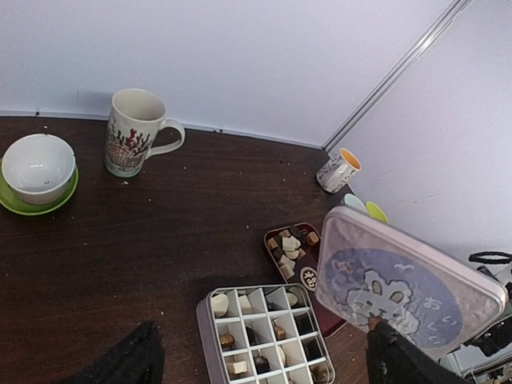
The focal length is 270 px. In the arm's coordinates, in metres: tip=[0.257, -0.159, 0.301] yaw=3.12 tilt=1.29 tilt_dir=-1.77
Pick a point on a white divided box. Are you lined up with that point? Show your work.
White divided box: at (262, 308)
Spot straight below the gripper: (146, 383)
Gap right in the picture ≈ 0.141 m
Gap up in the picture ≈ 0.135 m
Picture right, in the arm's axes = (cos(yaw), sin(yaw)) = (cos(3.12), sin(3.12)) = (-1.000, 0.022)
Picture up, in the arm's axes = (-sin(yaw), cos(yaw)) = (-0.022, -1.000)
Move = gap right · picture right + gap up · picture up = 0.141 · (-1.000, 0.022) + 0.135 · (-0.022, -1.000) = (-0.144, -0.132) m
Goal = tip + move = (0.257, -0.159) + (-0.144, -0.132) = (0.113, -0.291) m
Length of the move = √((-0.144)² + (-0.132)²) = 0.195 m
Lined up (within 0.02 m)? 0.195 ≥ 0.02, so no
